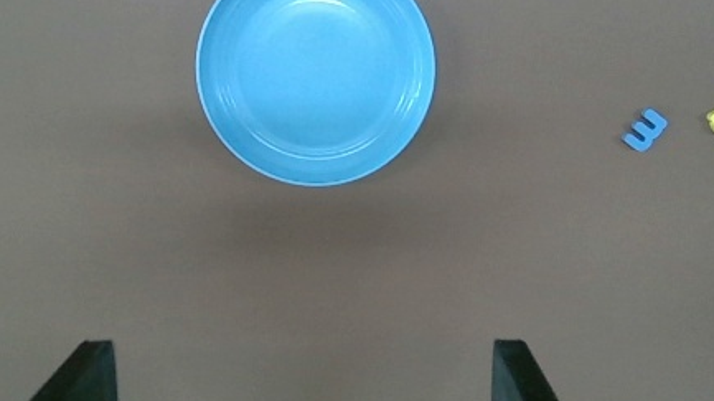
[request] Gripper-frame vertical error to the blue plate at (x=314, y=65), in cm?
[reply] Up: 6.9 cm
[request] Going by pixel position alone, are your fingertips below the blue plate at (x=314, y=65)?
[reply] Yes
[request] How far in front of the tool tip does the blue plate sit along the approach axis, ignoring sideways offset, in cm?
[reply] 38.9 cm
